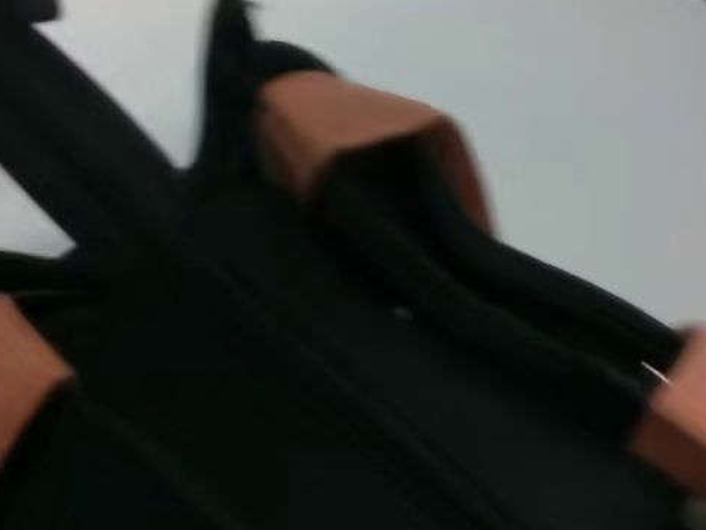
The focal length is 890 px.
> What is the distance between the camera and the surface at (536, 17)? I need it in m.
Roughly 0.539 m.
> 0.93 m — is the surface at (39, 227) closer than that to the camera?
Yes.
> Does the camera see the surface at (656, 92) from a shorter distance than the surface at (594, 246)?
No.
